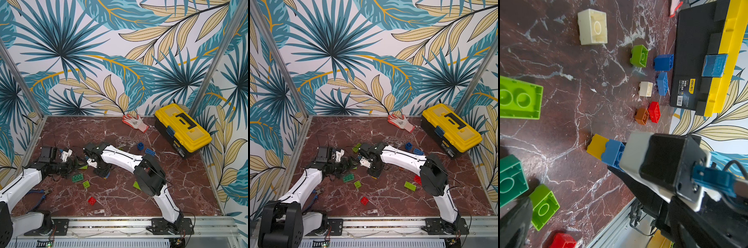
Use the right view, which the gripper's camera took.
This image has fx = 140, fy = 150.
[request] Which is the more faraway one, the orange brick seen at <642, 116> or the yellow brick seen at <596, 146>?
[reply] The orange brick
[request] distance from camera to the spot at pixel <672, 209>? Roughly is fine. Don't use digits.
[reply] Ten centimetres
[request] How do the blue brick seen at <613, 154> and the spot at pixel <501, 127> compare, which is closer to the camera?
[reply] The spot at pixel <501, 127>
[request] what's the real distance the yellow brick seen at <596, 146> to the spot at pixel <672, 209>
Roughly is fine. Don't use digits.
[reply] Fourteen centimetres
